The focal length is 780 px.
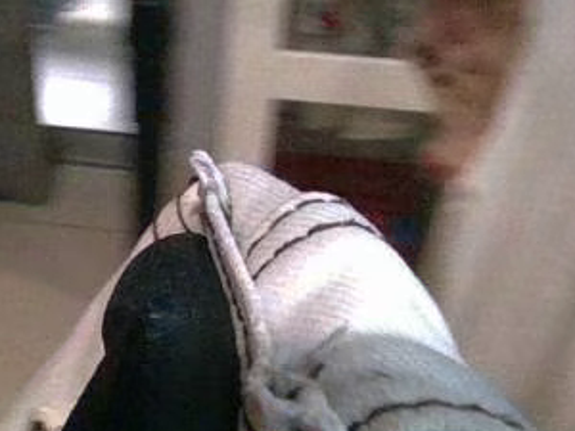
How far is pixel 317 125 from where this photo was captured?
984mm

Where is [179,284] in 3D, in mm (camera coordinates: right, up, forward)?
(-11, -7, 77)

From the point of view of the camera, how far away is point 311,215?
0.319ft

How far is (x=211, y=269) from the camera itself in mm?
83

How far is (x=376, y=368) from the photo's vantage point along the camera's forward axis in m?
0.07

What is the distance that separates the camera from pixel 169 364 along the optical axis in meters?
0.07

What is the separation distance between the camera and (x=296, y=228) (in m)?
0.09

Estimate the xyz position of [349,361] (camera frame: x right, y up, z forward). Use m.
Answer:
(0.005, -0.013, 0.069)

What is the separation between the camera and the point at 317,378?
0.220 ft

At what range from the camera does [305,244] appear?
0.09 meters

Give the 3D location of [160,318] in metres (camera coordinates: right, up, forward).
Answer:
(-0.012, -0.009, 0.070)

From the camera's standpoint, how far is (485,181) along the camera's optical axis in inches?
19.36
